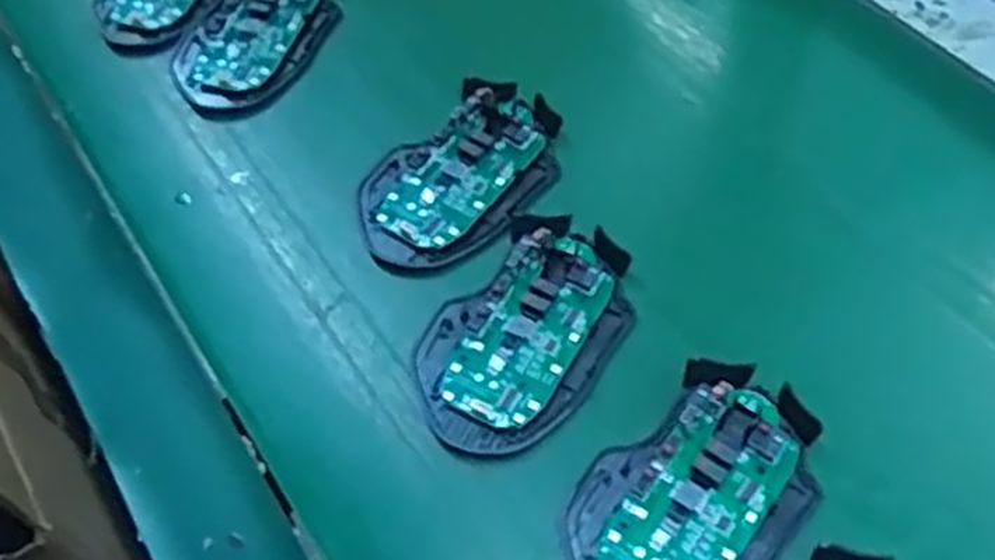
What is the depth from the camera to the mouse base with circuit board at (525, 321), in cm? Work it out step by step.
Edge pixels: (609, 238), (438, 440)
Real size across the view ~ 11.4 cm
Apparent size = sqrt((609 - 438)**2 + (440 - 238)**2) = 265 px
Focal length ~ 950 px
Depth = focal length * real size / apparent size = 950 * 11.4 / 265 = 40.9 cm
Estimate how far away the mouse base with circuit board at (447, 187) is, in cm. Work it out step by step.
Edge pixels: (376, 260), (544, 98)
Real size across the view ~ 11.3 cm
Apparent size = sqrt((544 - 376)**2 + (260 - 98)**2) = 233 px
Depth = focal length * real size / apparent size = 950 * 11.3 / 233 = 46.1 cm
